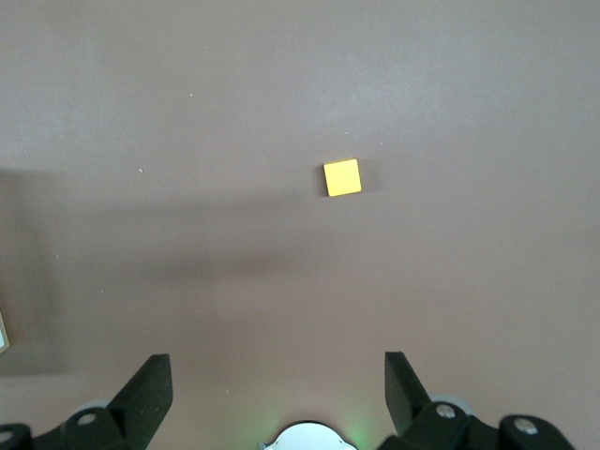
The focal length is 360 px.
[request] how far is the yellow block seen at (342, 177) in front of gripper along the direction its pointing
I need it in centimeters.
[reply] around 40.0 cm
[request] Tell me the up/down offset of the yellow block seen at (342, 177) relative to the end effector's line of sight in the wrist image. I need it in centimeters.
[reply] up by 8.8 cm
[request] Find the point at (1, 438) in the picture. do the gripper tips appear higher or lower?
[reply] higher
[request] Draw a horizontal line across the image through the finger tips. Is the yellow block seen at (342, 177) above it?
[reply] yes
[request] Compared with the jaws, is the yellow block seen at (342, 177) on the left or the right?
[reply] right
